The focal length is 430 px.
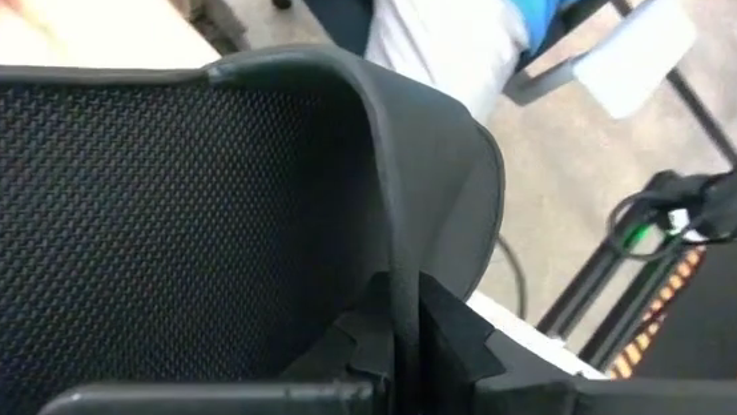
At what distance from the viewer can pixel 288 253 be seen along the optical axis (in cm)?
11.4

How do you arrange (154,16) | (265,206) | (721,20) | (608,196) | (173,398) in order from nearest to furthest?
(173,398) < (265,206) < (154,16) < (608,196) < (721,20)

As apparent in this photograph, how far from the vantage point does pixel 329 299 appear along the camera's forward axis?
4.82 inches

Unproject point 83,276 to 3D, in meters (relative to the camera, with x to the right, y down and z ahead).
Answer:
(-0.060, 0.014, 0.089)

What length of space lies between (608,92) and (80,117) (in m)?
0.624

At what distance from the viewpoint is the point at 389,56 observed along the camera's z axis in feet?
1.969

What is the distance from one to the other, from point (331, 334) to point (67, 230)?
0.196 feet

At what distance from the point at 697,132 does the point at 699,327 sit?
77.5 cm

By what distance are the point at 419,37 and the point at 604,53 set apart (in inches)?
9.72

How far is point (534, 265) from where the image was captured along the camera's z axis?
4.455 ft

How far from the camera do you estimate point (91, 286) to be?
3.56 inches

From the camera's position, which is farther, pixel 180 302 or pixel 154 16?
pixel 154 16

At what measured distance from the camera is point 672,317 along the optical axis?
1.313 meters

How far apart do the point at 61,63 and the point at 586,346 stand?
0.502 meters

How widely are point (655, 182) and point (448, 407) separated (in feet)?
1.376

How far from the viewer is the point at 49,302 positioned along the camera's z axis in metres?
0.085

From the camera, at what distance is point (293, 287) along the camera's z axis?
116mm

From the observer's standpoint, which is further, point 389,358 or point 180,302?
point 180,302

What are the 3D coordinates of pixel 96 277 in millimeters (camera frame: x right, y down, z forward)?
(-58, 15, 91)

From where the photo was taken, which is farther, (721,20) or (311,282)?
(721,20)

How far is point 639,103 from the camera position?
57.7 centimetres

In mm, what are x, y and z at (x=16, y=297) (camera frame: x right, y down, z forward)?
(-68, 17, 82)

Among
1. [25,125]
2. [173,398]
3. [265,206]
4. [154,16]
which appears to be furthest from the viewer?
[154,16]
